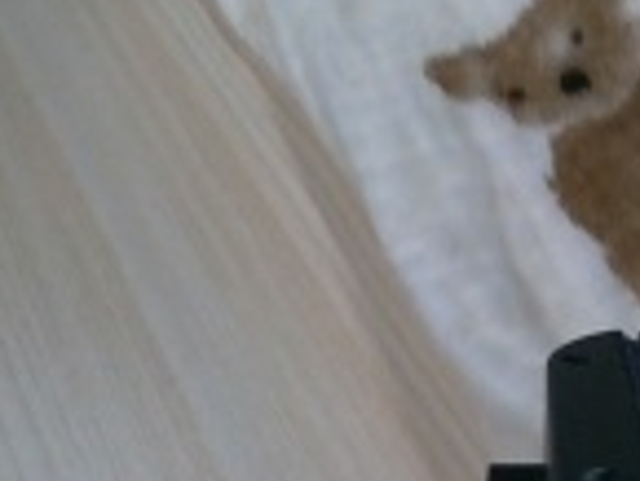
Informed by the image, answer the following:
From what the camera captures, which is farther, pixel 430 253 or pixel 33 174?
pixel 33 174

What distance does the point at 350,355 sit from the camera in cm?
15.4

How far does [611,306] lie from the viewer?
0.11 metres

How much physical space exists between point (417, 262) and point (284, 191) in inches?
1.50

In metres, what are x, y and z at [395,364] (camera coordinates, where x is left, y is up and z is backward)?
(-0.012, -0.019, -0.150)

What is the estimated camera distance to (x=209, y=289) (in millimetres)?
171

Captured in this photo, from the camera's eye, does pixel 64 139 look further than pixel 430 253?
Yes

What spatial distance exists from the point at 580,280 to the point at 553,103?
43 mm

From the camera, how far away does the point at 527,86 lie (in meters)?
0.16

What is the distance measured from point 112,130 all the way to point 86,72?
2.0 cm

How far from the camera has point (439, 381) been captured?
14.4 cm

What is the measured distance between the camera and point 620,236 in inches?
4.73

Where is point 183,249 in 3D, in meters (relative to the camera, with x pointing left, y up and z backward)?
(0.023, -0.002, -0.178)

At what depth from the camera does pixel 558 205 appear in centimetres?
13.1

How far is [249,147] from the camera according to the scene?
0.619 ft

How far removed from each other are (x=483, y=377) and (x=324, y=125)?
0.07 meters

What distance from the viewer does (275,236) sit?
17.4 cm

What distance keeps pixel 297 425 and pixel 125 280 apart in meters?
0.05

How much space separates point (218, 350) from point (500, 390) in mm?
57

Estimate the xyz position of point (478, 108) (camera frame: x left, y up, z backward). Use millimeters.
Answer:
(-27, 22, -159)
